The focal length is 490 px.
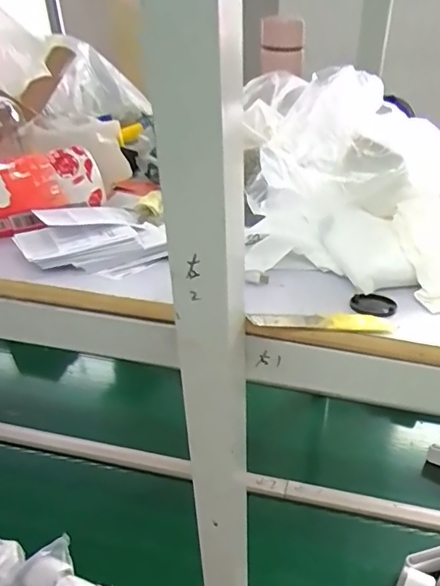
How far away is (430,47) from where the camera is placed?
5.918 ft

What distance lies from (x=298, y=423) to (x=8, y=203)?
33.39 inches

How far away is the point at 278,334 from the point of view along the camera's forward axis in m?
0.38

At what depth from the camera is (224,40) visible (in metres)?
0.29

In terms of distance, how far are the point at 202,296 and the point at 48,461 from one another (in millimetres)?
814

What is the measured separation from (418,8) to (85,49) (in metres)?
1.20

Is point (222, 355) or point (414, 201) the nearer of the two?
point (222, 355)

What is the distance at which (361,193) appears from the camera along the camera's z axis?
457 millimetres

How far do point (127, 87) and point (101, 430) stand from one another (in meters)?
1.17

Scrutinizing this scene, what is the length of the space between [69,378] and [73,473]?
728mm

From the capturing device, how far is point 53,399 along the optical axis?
1.68 m

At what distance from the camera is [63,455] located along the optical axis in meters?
1.02

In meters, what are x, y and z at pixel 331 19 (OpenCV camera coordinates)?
(0.217, -0.480, 1.059)

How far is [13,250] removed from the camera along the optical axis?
0.51 metres

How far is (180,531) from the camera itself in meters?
0.93

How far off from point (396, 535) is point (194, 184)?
0.76 metres

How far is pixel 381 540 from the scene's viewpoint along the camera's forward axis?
2.582 feet

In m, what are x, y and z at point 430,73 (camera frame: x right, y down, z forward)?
(0.739, -0.718, 1.879)

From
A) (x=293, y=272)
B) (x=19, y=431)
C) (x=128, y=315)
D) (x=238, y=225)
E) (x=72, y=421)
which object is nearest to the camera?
(x=238, y=225)

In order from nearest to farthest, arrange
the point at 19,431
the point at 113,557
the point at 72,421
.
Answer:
the point at 113,557 → the point at 19,431 → the point at 72,421

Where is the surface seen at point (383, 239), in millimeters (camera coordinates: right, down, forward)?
(147, -43, 452)

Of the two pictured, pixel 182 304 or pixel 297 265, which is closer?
pixel 182 304

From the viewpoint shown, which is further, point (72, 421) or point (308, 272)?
point (72, 421)
